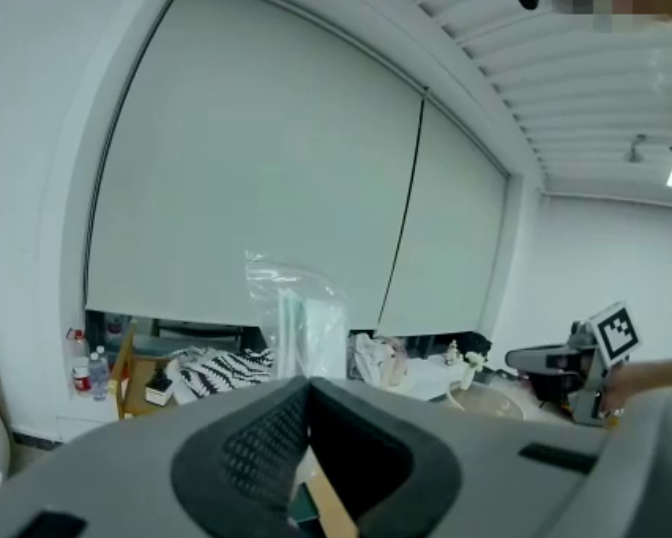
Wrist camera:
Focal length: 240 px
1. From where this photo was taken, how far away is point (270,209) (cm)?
114.0 centimetres
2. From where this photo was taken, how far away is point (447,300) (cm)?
220.9 centimetres
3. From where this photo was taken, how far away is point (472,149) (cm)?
207.4 centimetres
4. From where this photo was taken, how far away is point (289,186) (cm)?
117.1 centimetres
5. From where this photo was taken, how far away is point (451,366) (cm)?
225.6 centimetres
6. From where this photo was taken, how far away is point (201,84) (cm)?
83.1 centimetres
